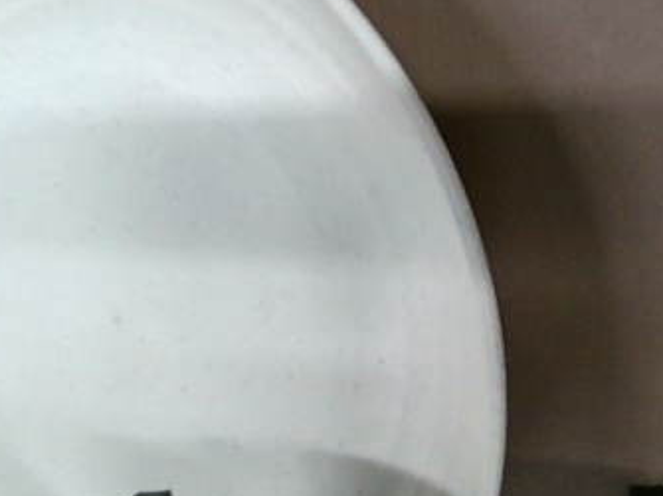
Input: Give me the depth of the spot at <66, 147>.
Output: roughly 18.7 cm
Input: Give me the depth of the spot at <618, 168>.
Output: roughly 13.1 cm
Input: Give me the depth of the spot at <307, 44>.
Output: roughly 14.9 cm
